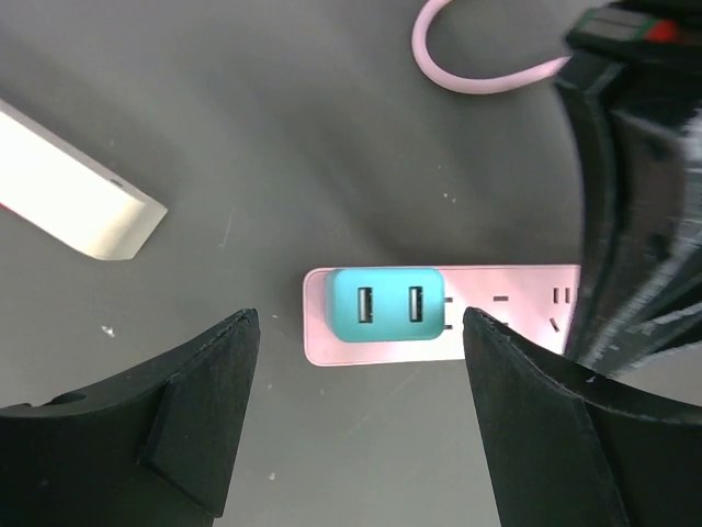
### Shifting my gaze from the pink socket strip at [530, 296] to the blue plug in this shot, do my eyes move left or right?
left

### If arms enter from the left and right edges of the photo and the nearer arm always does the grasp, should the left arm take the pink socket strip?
no

